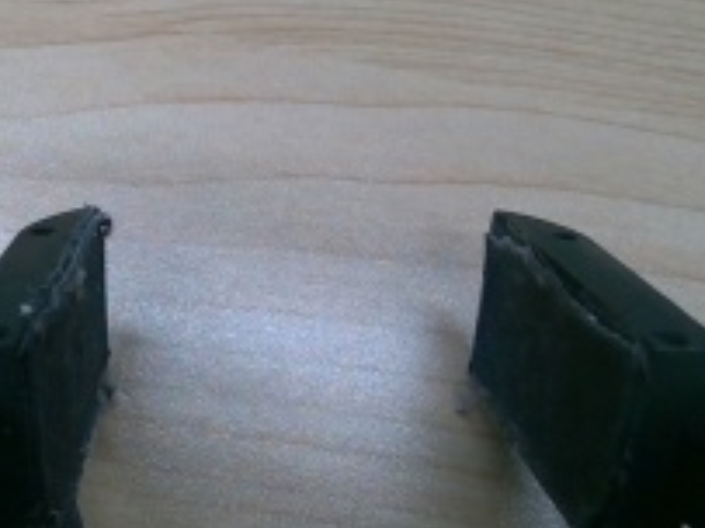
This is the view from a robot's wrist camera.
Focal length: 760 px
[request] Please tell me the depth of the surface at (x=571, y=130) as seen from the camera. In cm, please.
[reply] 13.8
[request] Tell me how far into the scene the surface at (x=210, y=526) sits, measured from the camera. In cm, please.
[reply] 9.8
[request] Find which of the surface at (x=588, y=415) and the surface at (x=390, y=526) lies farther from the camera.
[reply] surface at (x=390, y=526)
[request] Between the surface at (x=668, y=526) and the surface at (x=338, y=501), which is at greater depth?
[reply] surface at (x=338, y=501)
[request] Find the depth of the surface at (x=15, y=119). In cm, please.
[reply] 12.2
